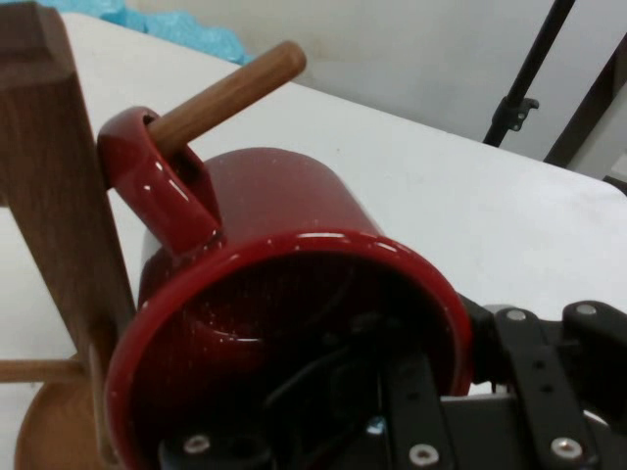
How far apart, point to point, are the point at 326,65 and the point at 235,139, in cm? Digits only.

56.3

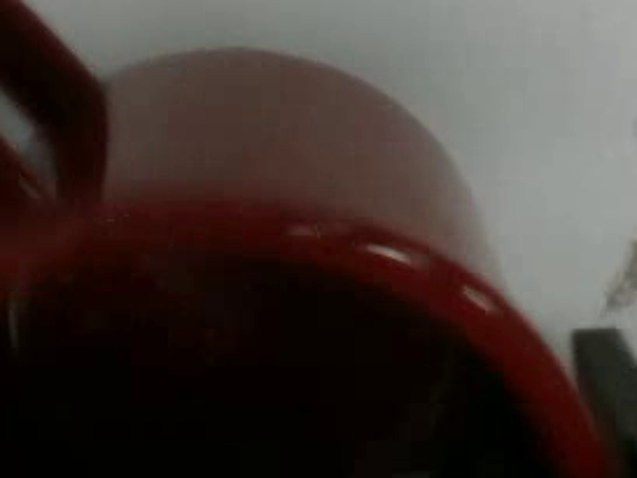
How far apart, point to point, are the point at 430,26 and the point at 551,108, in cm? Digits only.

2.6

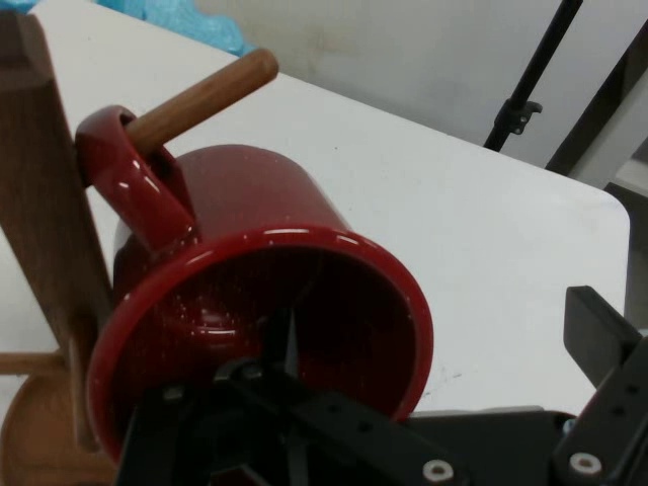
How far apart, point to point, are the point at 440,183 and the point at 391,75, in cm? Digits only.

55.4

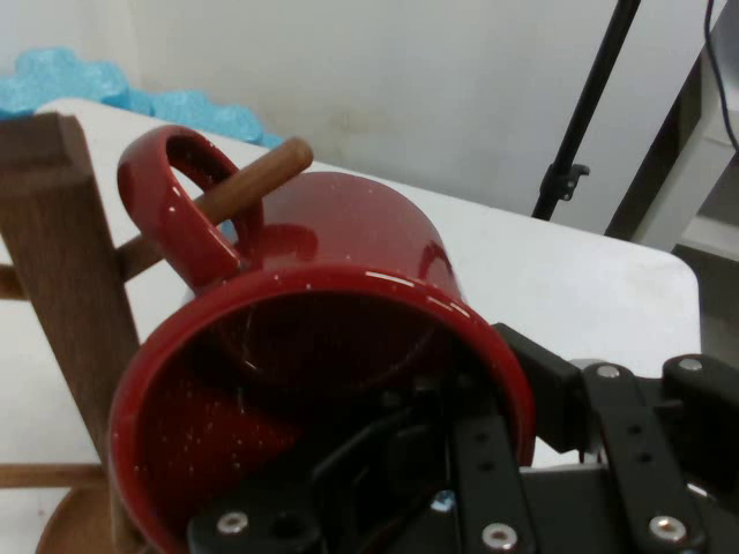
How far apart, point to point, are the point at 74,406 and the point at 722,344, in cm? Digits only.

121.8

